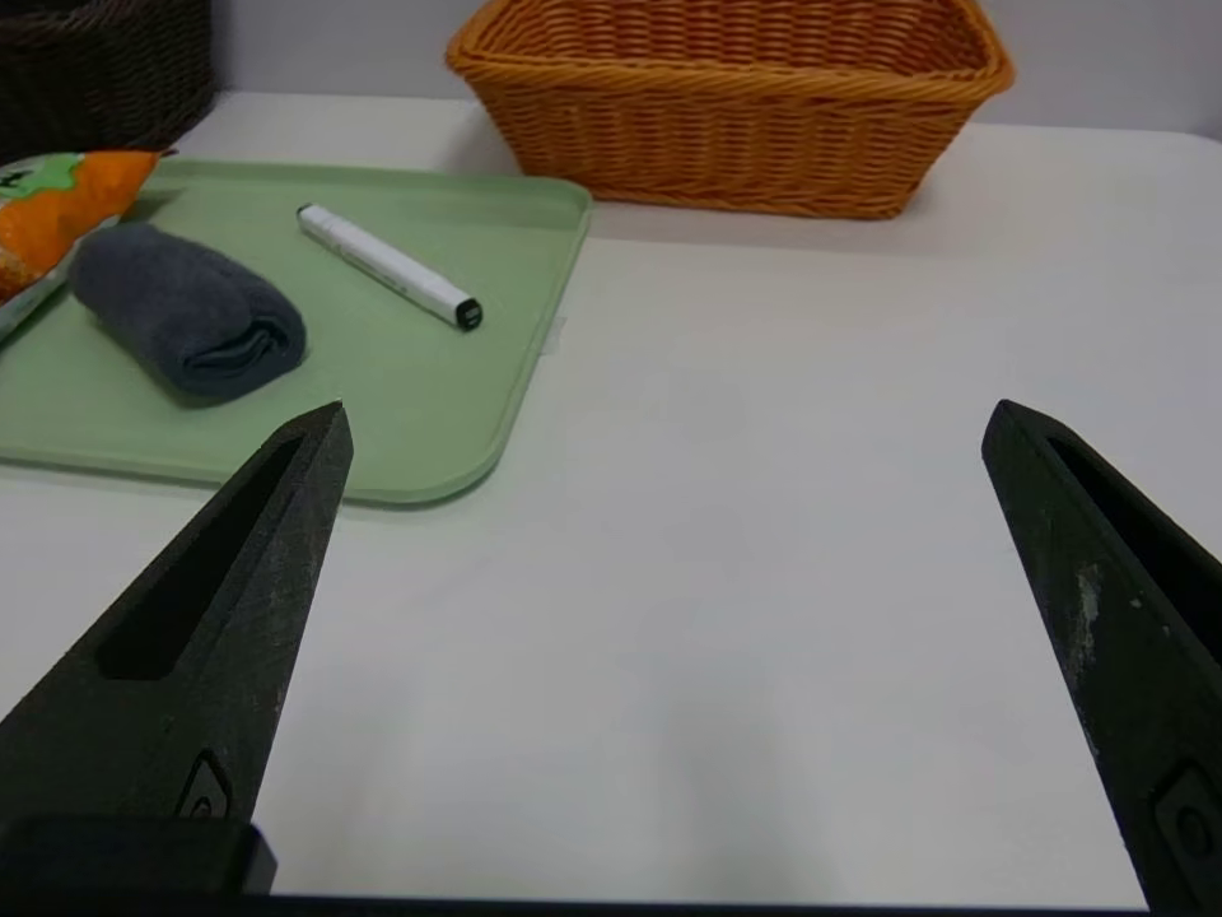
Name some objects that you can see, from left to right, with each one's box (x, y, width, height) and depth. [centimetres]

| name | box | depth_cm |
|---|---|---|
| dark gray rolled towel | [69, 224, 237, 175] | 32.9 |
| white marker pen | [297, 204, 185, 127] | 40.8 |
| brown wicker basket | [447, 0, 568, 218] | 40.4 |

